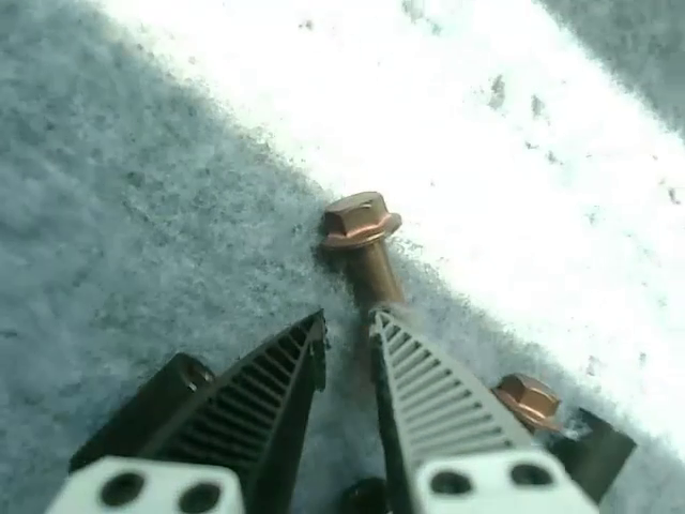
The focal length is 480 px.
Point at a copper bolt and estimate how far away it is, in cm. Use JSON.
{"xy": [358, 222], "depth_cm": 12.0}
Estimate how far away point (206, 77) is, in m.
0.12
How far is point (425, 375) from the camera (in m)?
0.10
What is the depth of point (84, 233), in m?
0.11
